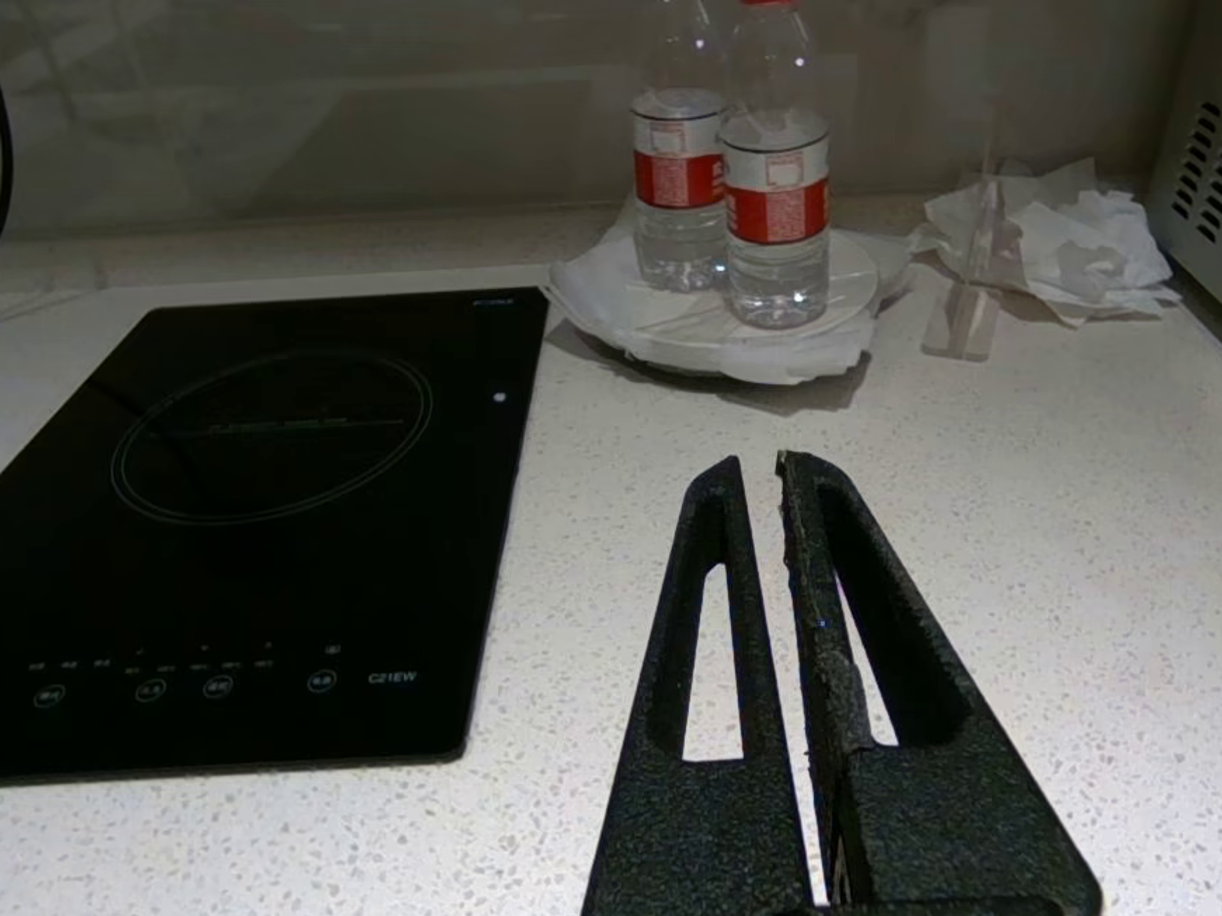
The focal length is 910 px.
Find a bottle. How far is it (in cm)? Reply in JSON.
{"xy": [777, 138], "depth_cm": 50.8}
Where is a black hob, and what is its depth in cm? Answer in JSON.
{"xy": [198, 598], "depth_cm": 44.7}
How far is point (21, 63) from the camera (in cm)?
64.8
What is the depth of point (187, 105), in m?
0.670
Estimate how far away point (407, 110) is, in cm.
67.8
